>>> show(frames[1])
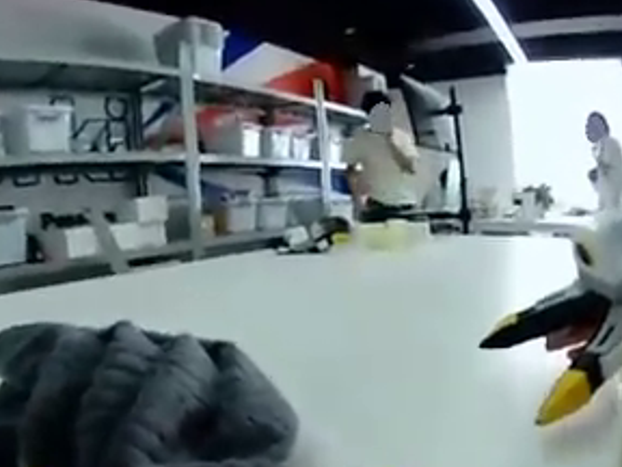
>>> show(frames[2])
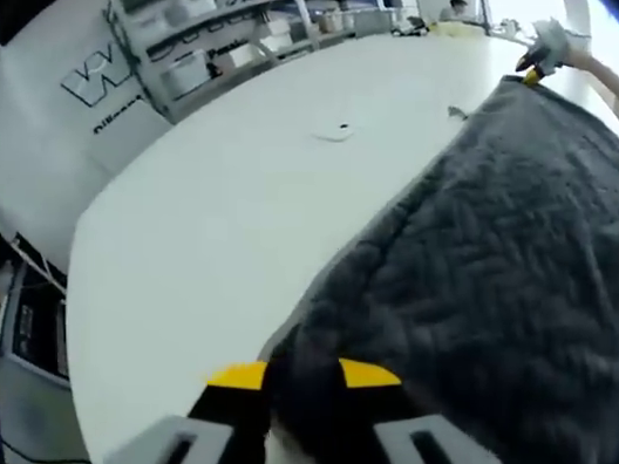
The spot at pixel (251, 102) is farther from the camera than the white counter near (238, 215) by 0.27m.
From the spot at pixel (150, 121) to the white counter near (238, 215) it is 1.41m.
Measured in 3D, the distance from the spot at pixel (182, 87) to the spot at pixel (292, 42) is 1.16m.
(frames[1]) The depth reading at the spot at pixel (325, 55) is 5.25m.
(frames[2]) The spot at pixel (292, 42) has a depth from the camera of 1.90m.
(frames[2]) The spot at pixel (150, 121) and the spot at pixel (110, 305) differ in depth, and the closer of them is the spot at pixel (110, 305).
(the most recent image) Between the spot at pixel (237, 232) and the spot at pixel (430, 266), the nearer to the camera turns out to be the spot at pixel (430, 266).
